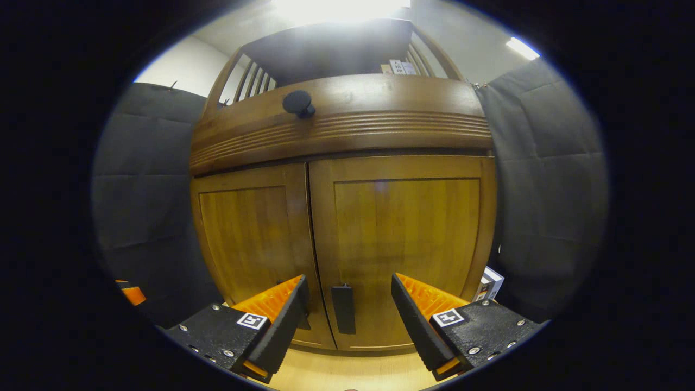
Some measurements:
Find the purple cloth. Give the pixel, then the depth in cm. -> This image doesn't seem to have a purple cloth in it.
From this vantage point, how far off is the point at (272,117)? Reply in plain English. -> Maybe 22.7 centimeters.
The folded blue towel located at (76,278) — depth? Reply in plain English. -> I don't see the folded blue towel anywhere in the frame.
How far off is the shoe cabinet located at (347,179) from whoever took this picture? Reply in plain English. -> It's 22.6 centimeters away.
Is there a round knob in view? (yes/no) -> Yes
